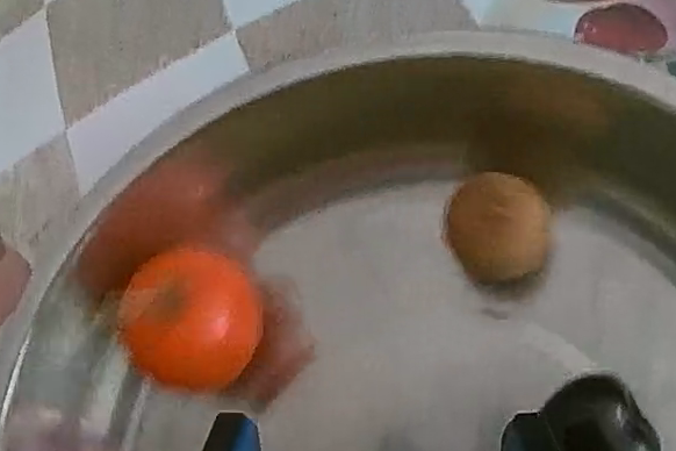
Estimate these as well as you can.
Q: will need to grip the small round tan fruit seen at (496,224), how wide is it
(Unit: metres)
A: 0.026 metres
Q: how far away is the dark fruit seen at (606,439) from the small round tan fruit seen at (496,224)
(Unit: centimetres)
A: 5.8 centimetres
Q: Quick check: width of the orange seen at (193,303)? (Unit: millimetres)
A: 34 millimetres
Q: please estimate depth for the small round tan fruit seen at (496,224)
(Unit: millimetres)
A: 168 millimetres
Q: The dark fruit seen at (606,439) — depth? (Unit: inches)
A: 5.3 inches
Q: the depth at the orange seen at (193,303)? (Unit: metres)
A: 0.162 metres
